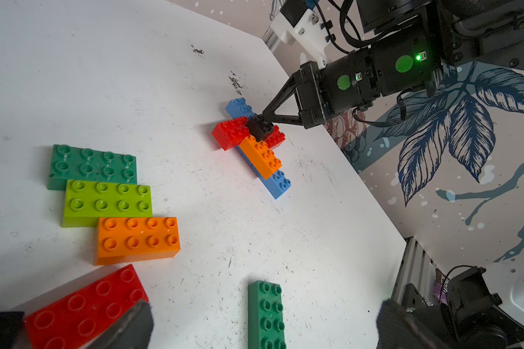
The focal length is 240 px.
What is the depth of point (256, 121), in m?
0.348
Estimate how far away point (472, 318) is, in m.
0.325
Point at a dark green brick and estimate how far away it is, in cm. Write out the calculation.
Pixel: (266, 346)
Edges: (248, 320), (283, 320)
Size in pixels = 283 - 248 = 35 px
True size ≈ 3.5 cm
Distance from the camera = focal length * true size / size in pixels = 240 * 3.5 / 35 = 24.0 cm
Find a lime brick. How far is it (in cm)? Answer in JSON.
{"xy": [94, 200], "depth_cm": 19.6}
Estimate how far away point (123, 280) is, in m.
0.175
